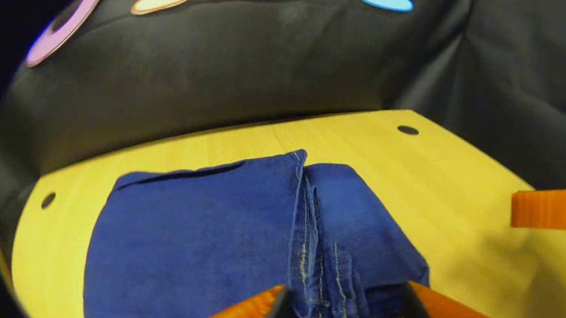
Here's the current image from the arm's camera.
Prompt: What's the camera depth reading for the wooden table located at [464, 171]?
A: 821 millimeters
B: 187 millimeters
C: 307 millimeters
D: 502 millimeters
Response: C

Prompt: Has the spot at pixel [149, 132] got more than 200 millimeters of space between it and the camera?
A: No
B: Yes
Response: B

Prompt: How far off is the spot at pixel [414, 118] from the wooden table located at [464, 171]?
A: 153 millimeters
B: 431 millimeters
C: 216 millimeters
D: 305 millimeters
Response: C

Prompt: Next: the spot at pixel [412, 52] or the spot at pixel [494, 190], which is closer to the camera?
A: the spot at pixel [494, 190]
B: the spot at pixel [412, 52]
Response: A

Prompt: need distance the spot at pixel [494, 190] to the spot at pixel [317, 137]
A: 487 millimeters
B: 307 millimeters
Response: B

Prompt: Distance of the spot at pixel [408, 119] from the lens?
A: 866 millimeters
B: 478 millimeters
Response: B

